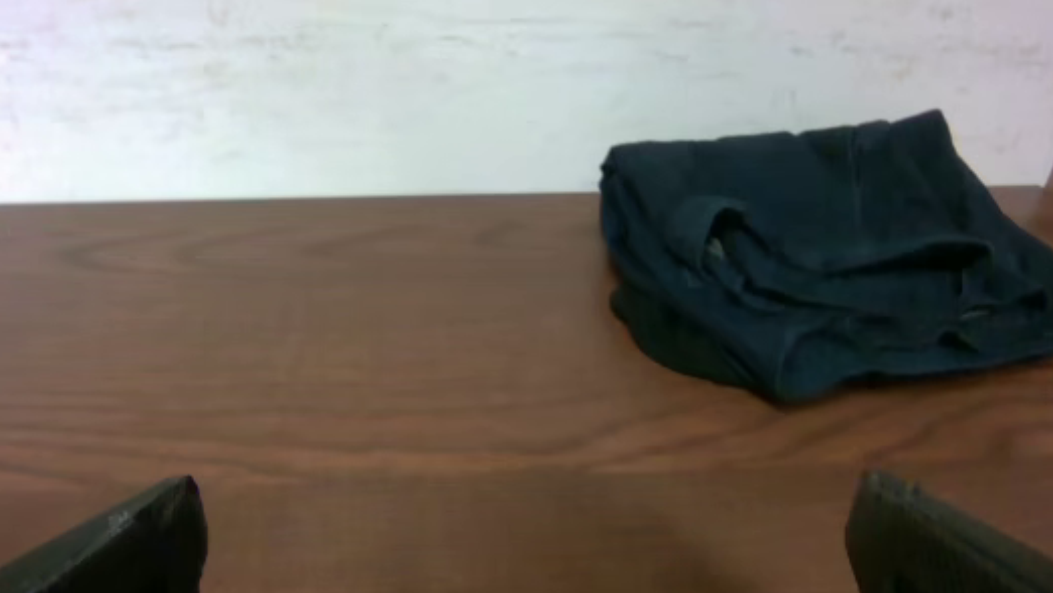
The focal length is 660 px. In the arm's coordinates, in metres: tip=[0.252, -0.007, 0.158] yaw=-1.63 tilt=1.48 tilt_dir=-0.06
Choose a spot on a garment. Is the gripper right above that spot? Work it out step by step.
Garment: at (824, 261)
Where the gripper would land: below the picture
Offset right in the picture ≈ 0.176 m
Offset up in the picture ≈ 0.285 m
Picture right, in the arm's axes = (cos(yaw), sin(yaw)) = (cos(-1.63), sin(-1.63)) = (-0.059, -0.998)
Picture up, in the arm's axes = (-sin(yaw), cos(yaw)) = (0.998, -0.059)
Move = offset right · picture right + offset up · picture up = 0.176 · (-0.059, -0.998) + 0.285 · (0.998, -0.059) = (0.274, -0.192) m
Goal = tip + move = (0.252, -0.007) + (0.274, -0.192) = (0.526, -0.199) m
Length of the move = √(0.274² + (-0.192)²) = 0.335 m
Lined up (within 0.02 m)? 0.335 ≥ 0.02, so no
